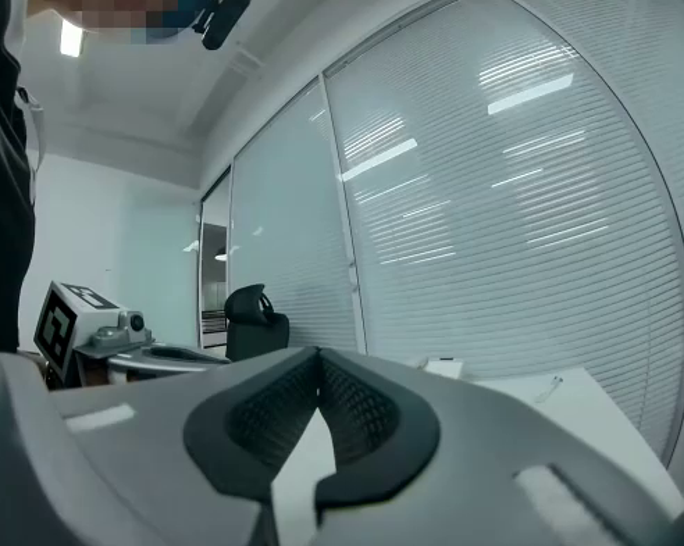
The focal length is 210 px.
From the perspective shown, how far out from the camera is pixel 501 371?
509 mm

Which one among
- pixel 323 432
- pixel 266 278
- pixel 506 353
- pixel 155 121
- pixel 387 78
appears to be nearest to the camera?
pixel 323 432

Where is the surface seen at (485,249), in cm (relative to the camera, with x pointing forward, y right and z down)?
(55.3, 41.8, -5.9)

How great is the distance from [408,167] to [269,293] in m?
0.93

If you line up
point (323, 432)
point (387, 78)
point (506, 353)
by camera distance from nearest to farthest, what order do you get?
point (323, 432), point (506, 353), point (387, 78)

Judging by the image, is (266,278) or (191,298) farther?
(191,298)

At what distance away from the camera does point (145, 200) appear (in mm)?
1578

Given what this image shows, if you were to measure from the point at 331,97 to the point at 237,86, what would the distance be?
1718 millimetres

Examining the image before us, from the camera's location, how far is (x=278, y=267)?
1094 mm

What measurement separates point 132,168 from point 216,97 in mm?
1254

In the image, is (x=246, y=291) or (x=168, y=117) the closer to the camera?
(x=246, y=291)

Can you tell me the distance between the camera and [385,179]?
0.74 m

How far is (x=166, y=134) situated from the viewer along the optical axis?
1.73 metres

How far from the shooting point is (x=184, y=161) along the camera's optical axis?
193.5 cm

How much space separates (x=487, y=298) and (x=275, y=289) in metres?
0.94

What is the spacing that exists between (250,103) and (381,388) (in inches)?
88.59

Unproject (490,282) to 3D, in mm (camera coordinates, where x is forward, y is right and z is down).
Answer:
(547, 422, 36)

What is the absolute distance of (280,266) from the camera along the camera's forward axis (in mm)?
1085

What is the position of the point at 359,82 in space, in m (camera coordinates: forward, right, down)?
(0.813, 0.109, -0.946)

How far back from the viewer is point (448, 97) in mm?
580

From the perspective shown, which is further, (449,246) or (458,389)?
(449,246)

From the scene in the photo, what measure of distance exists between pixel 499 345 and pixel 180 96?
10.761 ft

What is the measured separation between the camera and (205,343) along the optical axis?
1.99 meters
